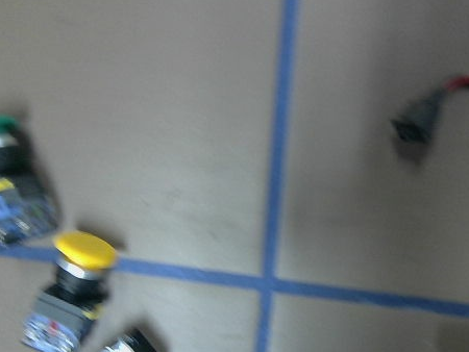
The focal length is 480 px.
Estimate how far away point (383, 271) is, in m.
0.336
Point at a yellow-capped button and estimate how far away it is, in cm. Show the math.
Position in the image: (83, 248)
Opposite edges: (56, 235), (114, 264)
Size in pixels = √((114 − 56)² + (264 − 235)²) = 65 px
True size ≈ 4.0 cm
Distance = focal length × true size ÷ size in pixels = 480 × 4.0 ÷ 65 = 29.5 cm
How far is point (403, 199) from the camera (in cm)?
32.9
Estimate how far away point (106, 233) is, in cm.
33.4
